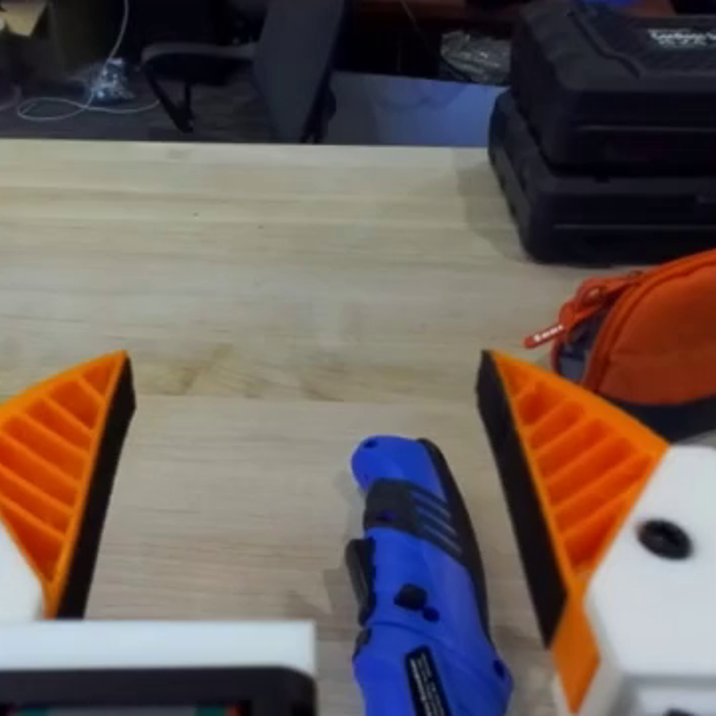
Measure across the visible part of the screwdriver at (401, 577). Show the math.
True size ≈ 5.1 cm
Opposite edges: (350, 581), (481, 572)
Apparent size = √((481 - 350)² + (581 - 572)²) = 131 px
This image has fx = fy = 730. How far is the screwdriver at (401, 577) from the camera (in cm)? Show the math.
Depth = focal length × true size / apparent size = 730 × 5.1 / 131 = 28.4 cm
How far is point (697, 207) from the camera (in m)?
0.46
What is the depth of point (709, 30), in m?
0.47
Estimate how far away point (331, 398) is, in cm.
40.1
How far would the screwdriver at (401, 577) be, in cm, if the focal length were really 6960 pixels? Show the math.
Depth = focal length × true size / apparent size = 6960 × 5.1 / 131 = 271.0 cm
